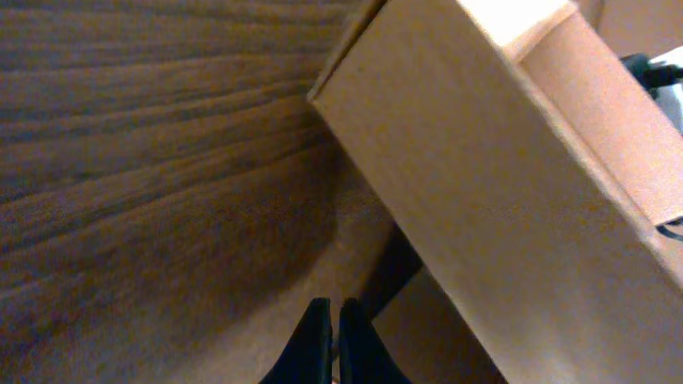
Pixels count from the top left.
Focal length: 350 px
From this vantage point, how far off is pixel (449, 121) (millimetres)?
61 mm

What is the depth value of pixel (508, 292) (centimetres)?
6 cm

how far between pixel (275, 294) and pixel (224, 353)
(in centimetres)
2 cm

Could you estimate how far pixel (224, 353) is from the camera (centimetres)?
9 cm

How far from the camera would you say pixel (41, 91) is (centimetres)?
5 cm

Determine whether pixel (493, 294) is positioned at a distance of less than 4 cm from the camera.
no

